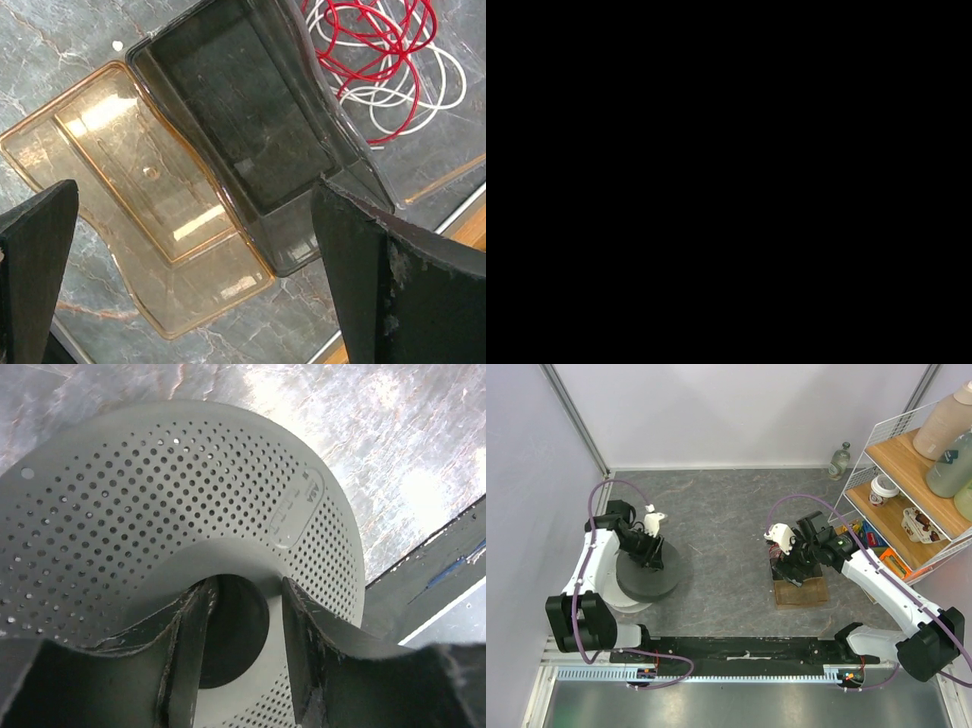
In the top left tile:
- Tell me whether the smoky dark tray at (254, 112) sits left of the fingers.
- Nope
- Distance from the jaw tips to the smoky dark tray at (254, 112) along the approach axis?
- ~11.1 centimeters
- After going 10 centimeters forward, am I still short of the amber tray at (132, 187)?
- Nope
